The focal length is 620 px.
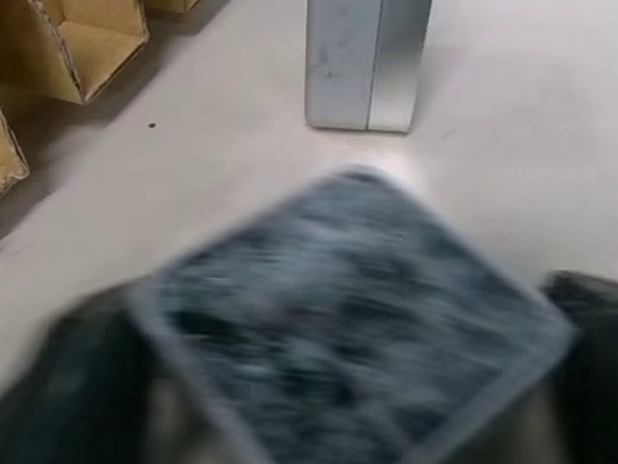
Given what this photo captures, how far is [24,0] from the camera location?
109 mm

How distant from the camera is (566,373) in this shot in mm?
83

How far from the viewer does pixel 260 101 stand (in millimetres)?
141

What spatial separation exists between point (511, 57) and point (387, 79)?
0.153 ft

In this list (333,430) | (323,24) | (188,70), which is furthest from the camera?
(188,70)

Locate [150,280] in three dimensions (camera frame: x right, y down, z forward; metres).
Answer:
(-0.021, 0.006, 0.083)

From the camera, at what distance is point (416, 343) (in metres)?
0.08

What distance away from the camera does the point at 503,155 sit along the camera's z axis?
13.0 centimetres

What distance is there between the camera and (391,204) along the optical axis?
9.4cm

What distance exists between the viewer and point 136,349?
0.08 m

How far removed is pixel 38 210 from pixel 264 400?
6.7 cm

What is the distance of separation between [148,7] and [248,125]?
0.04 meters

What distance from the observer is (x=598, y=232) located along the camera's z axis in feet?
0.38

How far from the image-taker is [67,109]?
0.14 metres

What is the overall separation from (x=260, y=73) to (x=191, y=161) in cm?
3.4

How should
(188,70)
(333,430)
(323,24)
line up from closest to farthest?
(333,430)
(323,24)
(188,70)

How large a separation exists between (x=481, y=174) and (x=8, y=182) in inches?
3.50

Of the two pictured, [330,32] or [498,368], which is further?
[330,32]

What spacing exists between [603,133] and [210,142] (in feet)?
0.28

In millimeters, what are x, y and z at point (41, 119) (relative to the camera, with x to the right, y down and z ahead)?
(-58, -24, 134)

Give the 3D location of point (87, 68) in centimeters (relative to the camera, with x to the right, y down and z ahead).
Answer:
(-4.6, -3.4, 13.0)

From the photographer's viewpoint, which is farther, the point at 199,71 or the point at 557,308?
the point at 199,71
